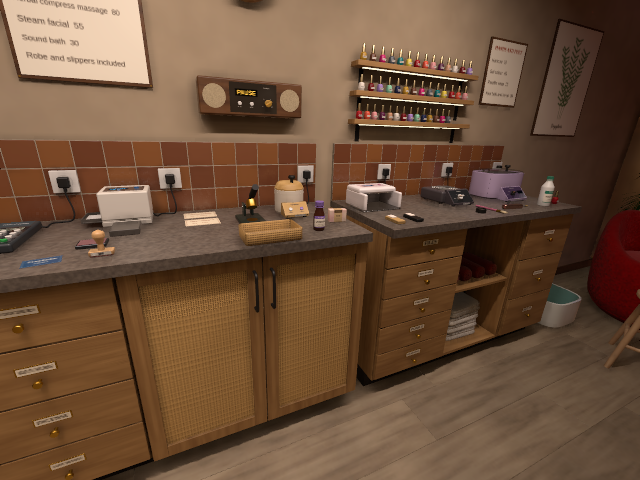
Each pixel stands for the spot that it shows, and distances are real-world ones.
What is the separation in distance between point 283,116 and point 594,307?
2750mm

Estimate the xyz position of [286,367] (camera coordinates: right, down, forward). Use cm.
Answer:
(-13.6, 51.6, 126.0)

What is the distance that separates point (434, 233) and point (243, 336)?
0.90 m

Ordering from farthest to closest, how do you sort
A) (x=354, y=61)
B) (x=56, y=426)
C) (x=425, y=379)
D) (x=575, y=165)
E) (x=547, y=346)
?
(x=575, y=165), (x=547, y=346), (x=425, y=379), (x=354, y=61), (x=56, y=426)

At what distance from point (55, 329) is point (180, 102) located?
3.022 feet

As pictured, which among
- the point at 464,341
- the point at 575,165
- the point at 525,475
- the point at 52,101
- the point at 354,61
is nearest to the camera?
the point at 52,101

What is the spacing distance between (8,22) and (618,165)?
415.7 centimetres

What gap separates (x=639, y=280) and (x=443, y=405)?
1.69 metres

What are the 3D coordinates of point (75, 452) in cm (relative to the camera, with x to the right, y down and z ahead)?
(-78.0, 67.8, 99.4)

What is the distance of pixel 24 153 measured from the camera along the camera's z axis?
1107 millimetres

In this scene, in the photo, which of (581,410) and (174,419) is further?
(581,410)

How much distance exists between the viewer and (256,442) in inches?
51.43

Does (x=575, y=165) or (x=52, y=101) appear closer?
(x=52, y=101)

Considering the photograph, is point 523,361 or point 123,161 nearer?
point 123,161

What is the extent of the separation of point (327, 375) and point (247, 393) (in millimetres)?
353

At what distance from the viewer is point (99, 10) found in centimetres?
107.6

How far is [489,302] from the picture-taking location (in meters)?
1.89

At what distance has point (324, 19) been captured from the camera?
1400 mm

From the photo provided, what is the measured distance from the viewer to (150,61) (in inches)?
46.78

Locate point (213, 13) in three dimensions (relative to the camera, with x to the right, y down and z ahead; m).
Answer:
(-0.418, -0.890, 1.223)

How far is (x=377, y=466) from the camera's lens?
1228 millimetres

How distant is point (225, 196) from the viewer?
4.747ft

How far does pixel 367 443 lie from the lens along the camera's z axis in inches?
51.85
